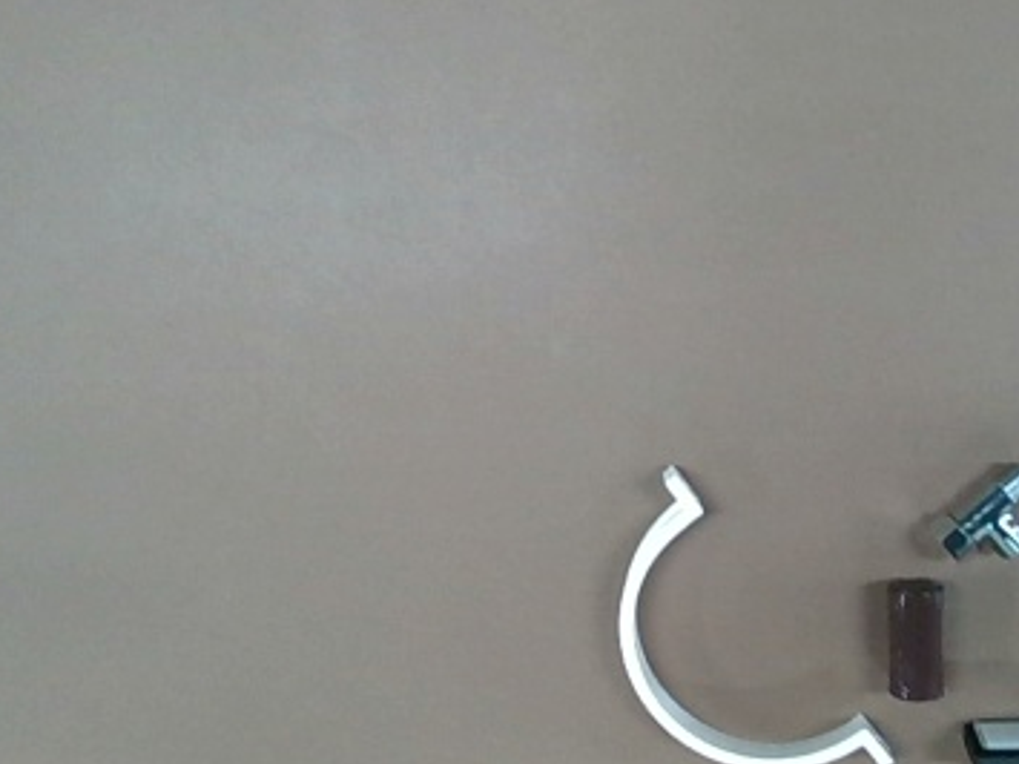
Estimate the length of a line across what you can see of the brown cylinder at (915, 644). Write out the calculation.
Actual size ≈ 6.6 cm
Edges: (913, 578), (918, 701)
Apparent size = sqrt((918 - 913)^2 + (701 - 578)^2) = 123 px
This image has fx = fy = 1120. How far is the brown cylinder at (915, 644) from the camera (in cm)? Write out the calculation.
Depth = focal length * actual size / apparent size = 1120 * 6.6 / 123 = 60.1 cm
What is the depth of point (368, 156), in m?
0.60
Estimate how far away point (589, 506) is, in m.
0.62
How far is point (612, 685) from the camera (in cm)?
63.3
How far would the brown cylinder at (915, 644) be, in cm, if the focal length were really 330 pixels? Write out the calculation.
Depth = focal length * actual size / apparent size = 330 * 6.6 / 123 = 17.7 cm
